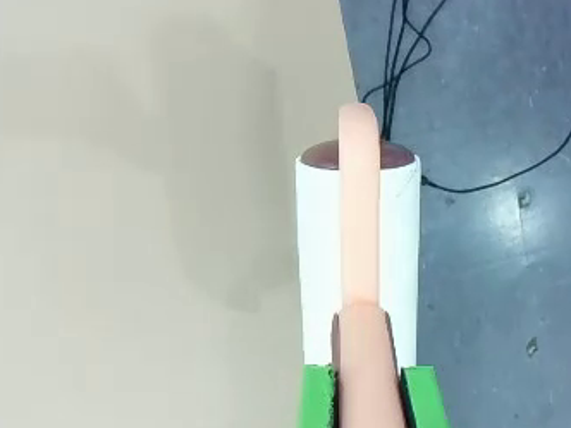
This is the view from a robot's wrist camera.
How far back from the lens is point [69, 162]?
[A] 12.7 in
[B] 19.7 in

[A]

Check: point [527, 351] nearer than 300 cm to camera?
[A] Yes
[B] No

[A]

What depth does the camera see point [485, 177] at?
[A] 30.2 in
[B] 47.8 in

[B]

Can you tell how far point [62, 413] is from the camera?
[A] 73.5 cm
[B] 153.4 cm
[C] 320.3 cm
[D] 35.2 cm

[D]

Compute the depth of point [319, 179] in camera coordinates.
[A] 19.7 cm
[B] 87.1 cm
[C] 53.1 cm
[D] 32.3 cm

[A]

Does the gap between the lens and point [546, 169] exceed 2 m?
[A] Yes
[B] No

[B]

